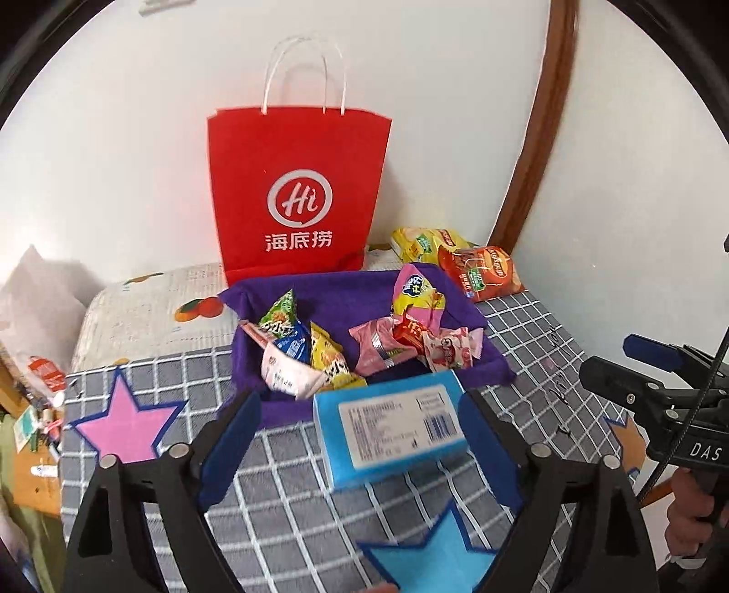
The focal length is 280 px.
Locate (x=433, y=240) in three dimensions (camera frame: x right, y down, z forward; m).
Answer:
(0.145, -0.152, 0.523)

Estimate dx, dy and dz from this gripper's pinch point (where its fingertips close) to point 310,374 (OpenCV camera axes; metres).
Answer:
(-0.050, 0.024, 0.154)

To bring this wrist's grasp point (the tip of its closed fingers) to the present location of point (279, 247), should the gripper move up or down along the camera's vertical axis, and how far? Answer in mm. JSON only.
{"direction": "up", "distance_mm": 135}

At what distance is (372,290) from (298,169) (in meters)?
0.219

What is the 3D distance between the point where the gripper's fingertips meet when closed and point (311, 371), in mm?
165

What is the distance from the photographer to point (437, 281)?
0.462 m

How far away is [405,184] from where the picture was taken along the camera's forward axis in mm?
517

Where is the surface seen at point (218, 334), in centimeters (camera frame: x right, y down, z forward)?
(-19.6, 2.3, 35.4)

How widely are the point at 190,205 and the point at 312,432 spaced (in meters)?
0.394

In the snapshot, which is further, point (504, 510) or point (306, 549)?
point (504, 510)

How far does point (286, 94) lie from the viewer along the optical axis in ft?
1.029

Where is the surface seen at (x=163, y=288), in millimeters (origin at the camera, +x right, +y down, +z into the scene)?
(-337, -50, 395)

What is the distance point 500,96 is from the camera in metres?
0.413

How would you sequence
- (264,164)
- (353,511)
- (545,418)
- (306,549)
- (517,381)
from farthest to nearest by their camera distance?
1. (517,381)
2. (545,418)
3. (264,164)
4. (353,511)
5. (306,549)

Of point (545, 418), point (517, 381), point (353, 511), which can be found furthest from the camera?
point (517, 381)

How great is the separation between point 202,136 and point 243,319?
289mm

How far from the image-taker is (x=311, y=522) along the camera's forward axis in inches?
8.39

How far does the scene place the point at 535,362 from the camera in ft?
1.312

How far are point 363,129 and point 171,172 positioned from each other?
0.980 feet

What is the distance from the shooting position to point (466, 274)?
46.8cm

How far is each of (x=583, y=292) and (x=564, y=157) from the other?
0.340 meters

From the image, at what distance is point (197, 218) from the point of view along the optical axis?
1.299 feet

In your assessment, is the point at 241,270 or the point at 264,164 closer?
the point at 264,164

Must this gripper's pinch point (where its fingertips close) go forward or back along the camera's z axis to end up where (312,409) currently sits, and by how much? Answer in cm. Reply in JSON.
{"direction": "forward", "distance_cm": 15.0}

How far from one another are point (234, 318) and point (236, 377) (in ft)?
0.439

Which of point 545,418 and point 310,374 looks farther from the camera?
point 545,418

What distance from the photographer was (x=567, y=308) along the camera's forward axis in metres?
0.575
